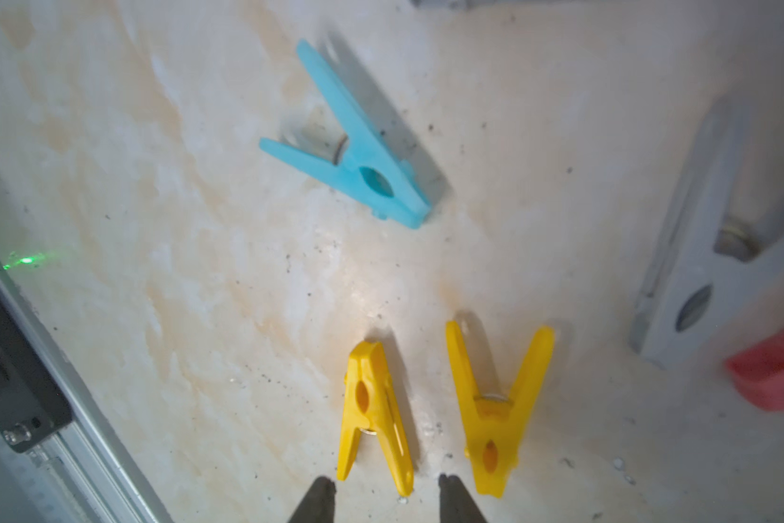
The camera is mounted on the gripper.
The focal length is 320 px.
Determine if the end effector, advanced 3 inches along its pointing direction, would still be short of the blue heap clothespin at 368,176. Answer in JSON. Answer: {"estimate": false}
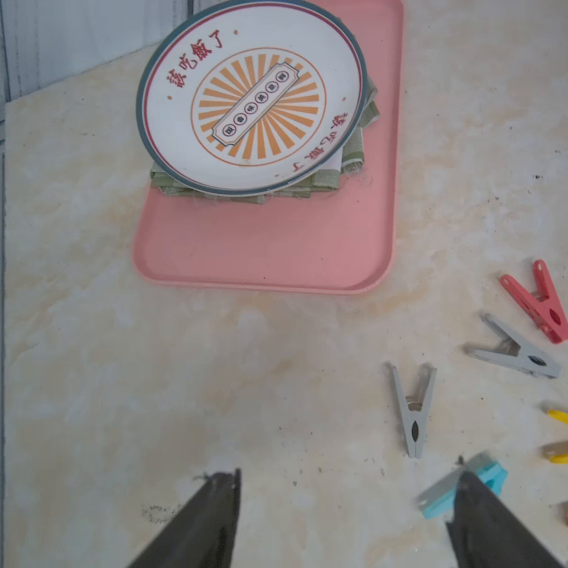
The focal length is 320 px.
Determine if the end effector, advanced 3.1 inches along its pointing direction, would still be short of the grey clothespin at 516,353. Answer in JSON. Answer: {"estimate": true}
